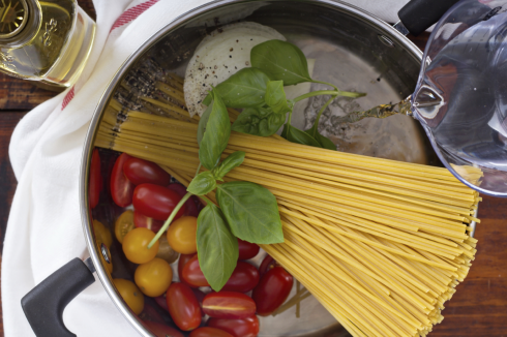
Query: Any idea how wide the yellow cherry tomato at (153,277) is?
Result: about 1.0 inches
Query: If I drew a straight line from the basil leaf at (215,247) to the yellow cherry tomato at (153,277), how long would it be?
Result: about 2.7 inches
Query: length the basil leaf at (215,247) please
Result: about 2.1 inches
